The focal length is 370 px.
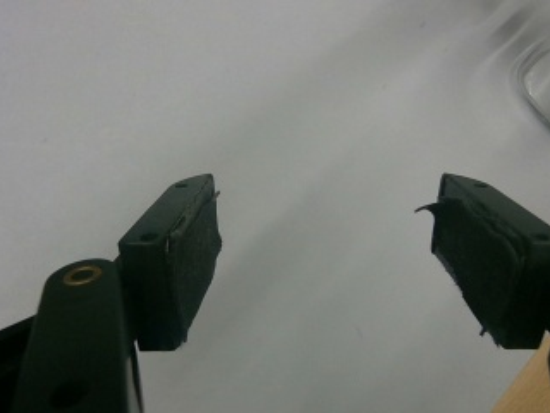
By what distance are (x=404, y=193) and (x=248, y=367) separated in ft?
0.411

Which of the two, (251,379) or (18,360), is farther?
(251,379)

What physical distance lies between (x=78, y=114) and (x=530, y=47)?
0.285m

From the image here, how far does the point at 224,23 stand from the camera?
233 mm

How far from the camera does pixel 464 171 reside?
21.2 centimetres

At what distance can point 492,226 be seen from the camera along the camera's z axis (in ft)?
0.258

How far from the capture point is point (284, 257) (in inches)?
7.80

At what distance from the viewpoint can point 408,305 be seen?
0.193 metres

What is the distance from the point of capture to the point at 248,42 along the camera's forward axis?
230mm

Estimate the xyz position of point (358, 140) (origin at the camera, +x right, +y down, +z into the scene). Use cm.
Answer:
(4.9, -3.9, 21.5)

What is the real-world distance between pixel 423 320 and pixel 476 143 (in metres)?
0.111

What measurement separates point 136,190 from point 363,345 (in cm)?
14.5

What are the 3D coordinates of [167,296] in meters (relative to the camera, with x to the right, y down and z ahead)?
(-0.021, 0.018, 0.076)

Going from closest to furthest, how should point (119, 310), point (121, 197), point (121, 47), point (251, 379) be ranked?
point (119, 310) → point (251, 379) → point (121, 197) → point (121, 47)

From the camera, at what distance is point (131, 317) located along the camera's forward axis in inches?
2.85

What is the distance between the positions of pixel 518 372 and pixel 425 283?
6.6 centimetres

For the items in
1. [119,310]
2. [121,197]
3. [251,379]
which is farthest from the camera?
[121,197]

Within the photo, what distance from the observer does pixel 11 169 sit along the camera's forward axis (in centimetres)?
20.7

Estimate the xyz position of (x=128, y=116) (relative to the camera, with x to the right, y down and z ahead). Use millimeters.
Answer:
(-83, -51, 217)

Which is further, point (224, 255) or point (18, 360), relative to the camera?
point (224, 255)

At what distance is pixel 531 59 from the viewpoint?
23.1 centimetres

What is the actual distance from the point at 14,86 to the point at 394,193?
0.224 meters

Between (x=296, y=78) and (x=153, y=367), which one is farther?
(x=296, y=78)
